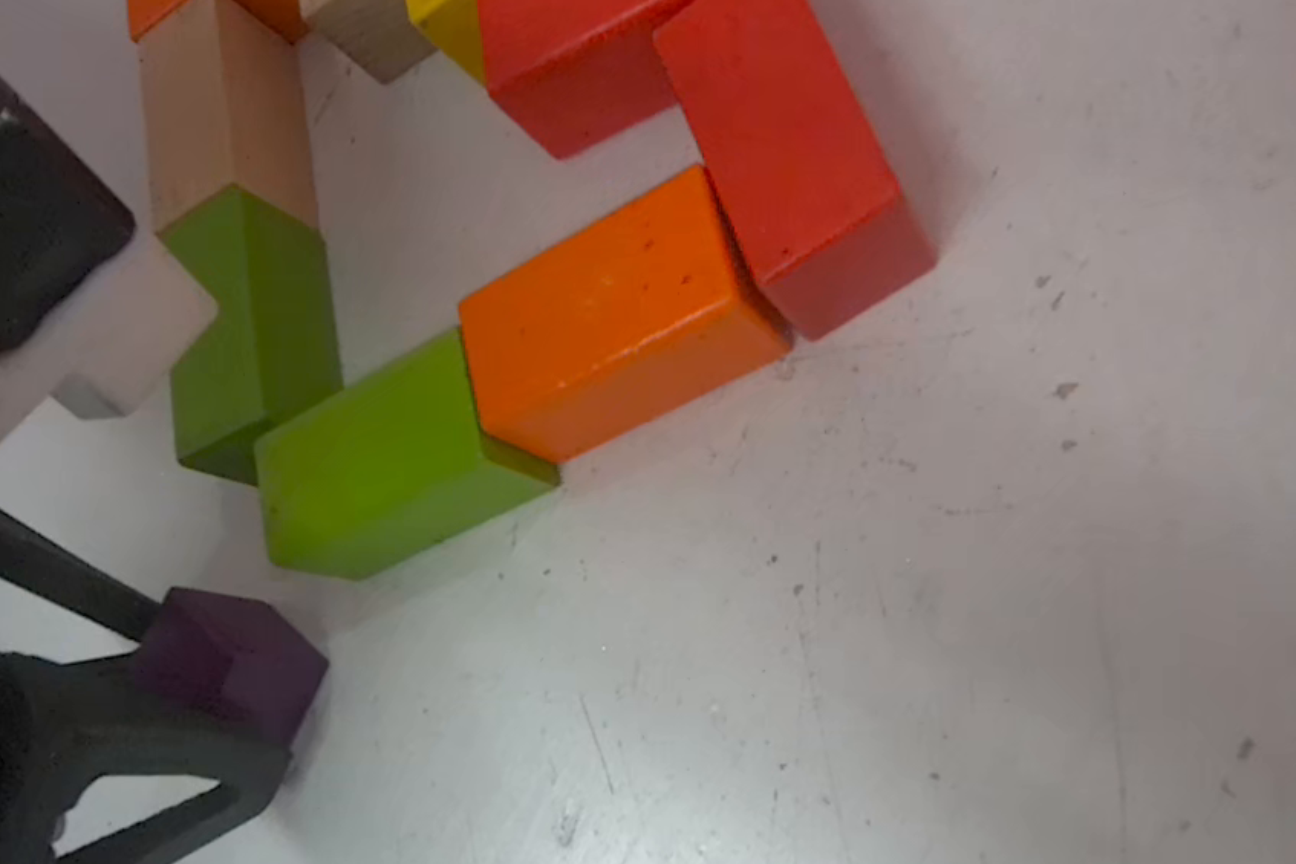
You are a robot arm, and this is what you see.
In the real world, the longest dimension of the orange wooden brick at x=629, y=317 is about 2.4 inches.
